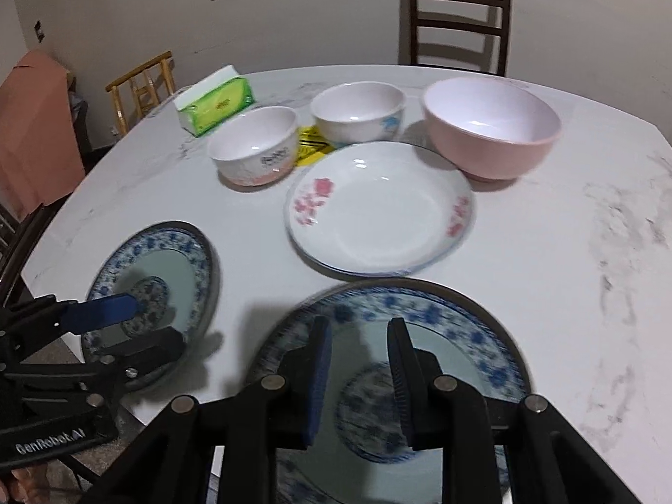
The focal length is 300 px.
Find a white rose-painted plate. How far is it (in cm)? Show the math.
Pixel: (377, 208)
Edges: (285, 209), (473, 209)
Apparent size = 473 - 285 = 188 px
True size ≈ 17.1 cm
Distance = focal length · true size / apparent size = 300 · 17.1 / 188 = 27.3 cm
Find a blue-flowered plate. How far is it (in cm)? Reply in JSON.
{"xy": [358, 486], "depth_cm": 14.8}
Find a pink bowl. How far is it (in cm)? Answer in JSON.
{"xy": [489, 126], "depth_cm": 33.2}
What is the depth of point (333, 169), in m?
0.314
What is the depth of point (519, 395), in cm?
15.9
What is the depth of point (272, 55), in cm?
108.6
